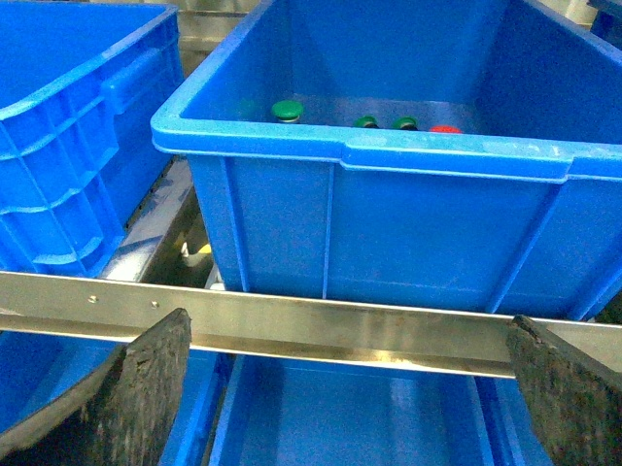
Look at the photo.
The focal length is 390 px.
depth from camera for the surface at (427, 113)
A. 28.4 cm
B. 60.9 cm
B.

Let me know the depth of the surface at (237, 238).
A. 117.7 cm
B. 56.7 cm
C. 27.3 cm
D. 244.5 cm
C.

Which of these is closer to the viewer: the surface at (364, 144) or the surface at (318, 216)?
A. the surface at (318, 216)
B. the surface at (364, 144)
B.

Work out how far the surface at (395, 222) is from the surface at (364, 144).
A. 14.4 cm
B. 6.8 cm
C. 3.3 cm
B.

depth of the surface at (593, 397)
A. 0.8 cm
B. 1.6 cm
C. 7.5 cm
D. 3.5 cm
C.

As seen in the photo, which lies farther from the camera: the surface at (150, 305) or the surface at (395, 222)?
A. the surface at (150, 305)
B. the surface at (395, 222)
A.

How distant is the surface at (593, 397) from the surface at (427, 113)?
A. 59.4 cm
B. 121.0 cm
C. 29.2 cm
A.

Tell me how far it is between the surface at (318, 216) and the surface at (150, 305).
A. 15.2 cm
B. 8.0 cm
C. 4.2 cm
A.

